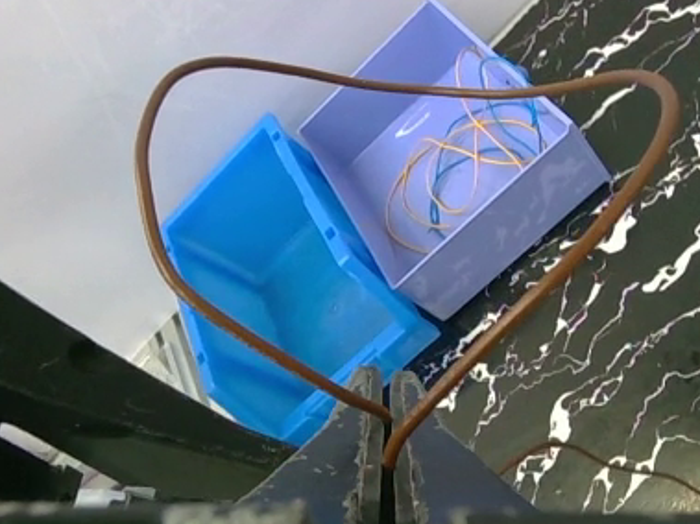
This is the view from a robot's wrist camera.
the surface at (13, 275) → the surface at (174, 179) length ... 17.6 cm
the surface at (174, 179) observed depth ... 69.8 cm
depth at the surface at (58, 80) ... 60.5 cm
